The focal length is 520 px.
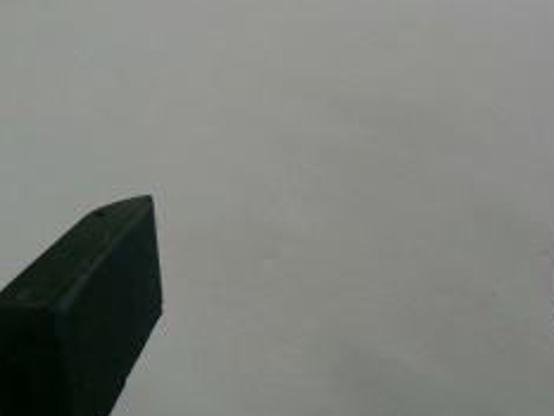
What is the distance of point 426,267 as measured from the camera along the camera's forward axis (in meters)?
0.174

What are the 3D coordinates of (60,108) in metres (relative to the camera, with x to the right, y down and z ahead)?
(-0.096, -0.045, 0.236)

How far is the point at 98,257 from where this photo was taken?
7.9 centimetres

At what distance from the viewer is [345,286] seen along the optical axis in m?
0.175

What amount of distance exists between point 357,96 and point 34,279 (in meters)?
0.167

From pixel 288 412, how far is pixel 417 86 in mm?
138

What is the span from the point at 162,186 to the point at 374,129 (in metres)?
0.087

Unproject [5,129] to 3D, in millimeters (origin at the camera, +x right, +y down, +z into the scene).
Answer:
(-119, -35, 234)

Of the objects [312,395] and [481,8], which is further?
[481,8]

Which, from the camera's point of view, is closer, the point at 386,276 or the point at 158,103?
the point at 386,276

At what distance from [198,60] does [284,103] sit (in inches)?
1.95

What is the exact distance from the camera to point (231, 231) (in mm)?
191

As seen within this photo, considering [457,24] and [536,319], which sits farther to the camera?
[457,24]

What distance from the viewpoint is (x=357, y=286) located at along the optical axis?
174mm

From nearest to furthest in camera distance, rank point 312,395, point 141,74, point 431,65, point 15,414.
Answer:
point 15,414, point 312,395, point 431,65, point 141,74

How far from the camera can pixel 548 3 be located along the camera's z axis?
0.747 feet

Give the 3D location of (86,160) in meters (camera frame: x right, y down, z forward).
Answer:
(-0.078, -0.020, 0.218)

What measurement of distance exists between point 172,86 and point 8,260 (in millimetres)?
97

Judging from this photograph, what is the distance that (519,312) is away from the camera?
0.531 feet

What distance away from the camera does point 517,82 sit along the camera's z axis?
208 millimetres

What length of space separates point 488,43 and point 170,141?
14.4 cm

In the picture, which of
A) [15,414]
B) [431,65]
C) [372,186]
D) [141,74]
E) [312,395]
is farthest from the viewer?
[141,74]

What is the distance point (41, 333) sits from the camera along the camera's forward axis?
0.068 meters
